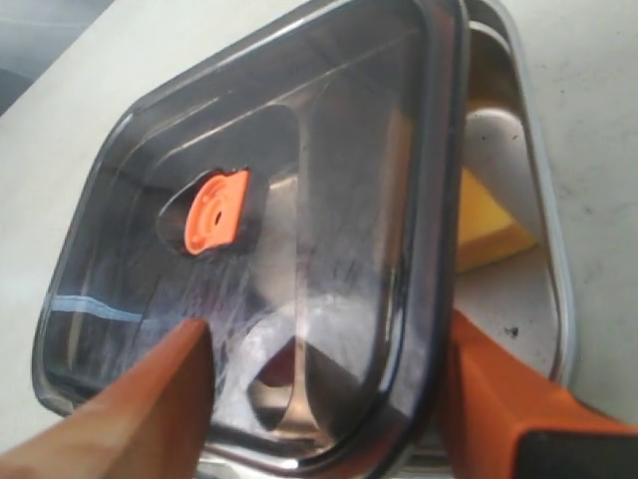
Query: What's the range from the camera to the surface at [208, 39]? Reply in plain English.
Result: The surface at [208, 39] lies at roughly 37.5cm from the camera.
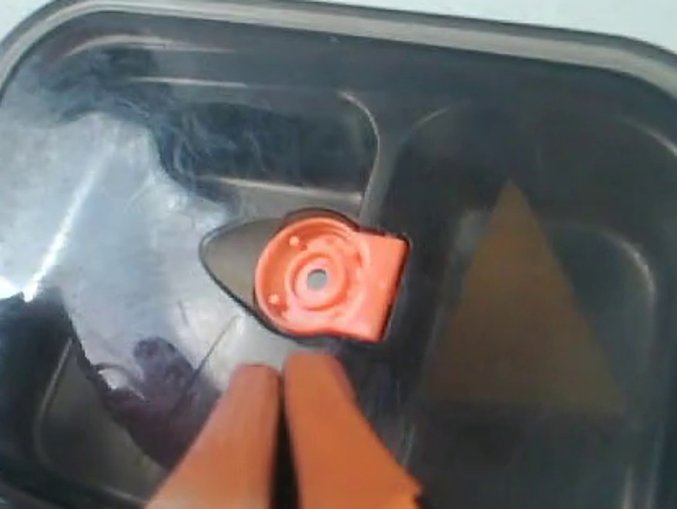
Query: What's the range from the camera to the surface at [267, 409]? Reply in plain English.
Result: The surface at [267, 409] lies at roughly 10.0cm from the camera.
